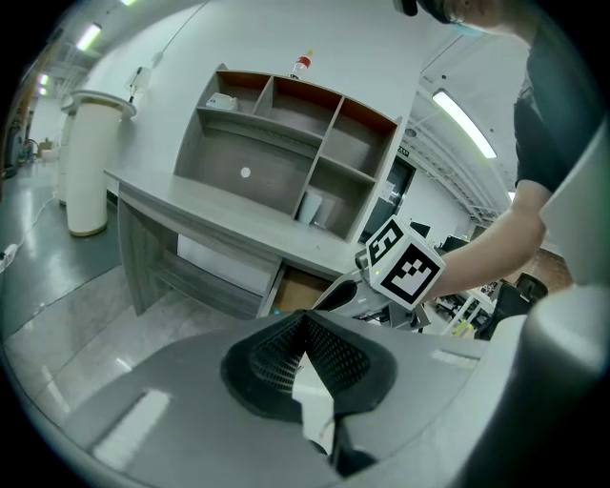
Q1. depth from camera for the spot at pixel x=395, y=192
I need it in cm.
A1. Roughly 323.7cm

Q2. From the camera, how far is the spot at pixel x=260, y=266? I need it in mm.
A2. Roughly 319mm

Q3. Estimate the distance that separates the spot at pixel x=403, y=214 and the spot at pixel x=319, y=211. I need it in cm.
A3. Roughly 370.4cm

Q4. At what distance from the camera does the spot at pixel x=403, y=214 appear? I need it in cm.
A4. Roughly 330.2cm

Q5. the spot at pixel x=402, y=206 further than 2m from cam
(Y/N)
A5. Y

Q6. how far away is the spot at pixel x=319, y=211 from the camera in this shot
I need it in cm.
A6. Roughly 62.3cm

